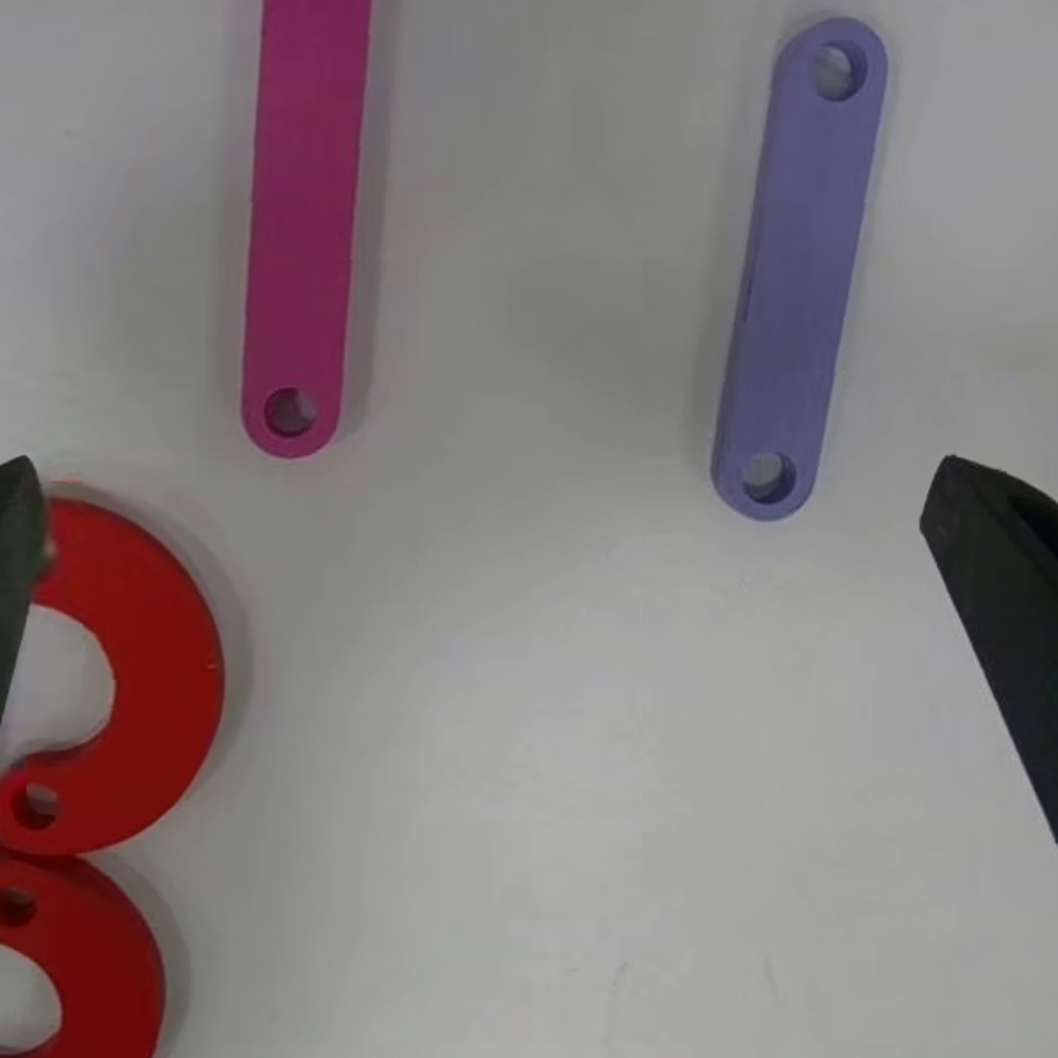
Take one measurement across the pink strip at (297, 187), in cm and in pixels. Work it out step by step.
Actual span ≈ 1.8 cm
Opposite edges: (252, 184), (355, 192)
Span in the image = √((355 - 252)² + (192 - 184)²) = 103 px
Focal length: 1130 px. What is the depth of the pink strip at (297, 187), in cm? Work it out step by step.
Depth = focal length × actual span / span in the image = 1130 × 1.8 / 103 = 19.7 cm
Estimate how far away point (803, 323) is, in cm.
20.4
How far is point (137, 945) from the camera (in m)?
0.229
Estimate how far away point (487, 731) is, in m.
0.227
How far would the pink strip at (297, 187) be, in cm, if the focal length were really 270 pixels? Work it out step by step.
Depth = focal length × actual span / span in the image = 270 × 1.8 / 103 = 4.7 cm
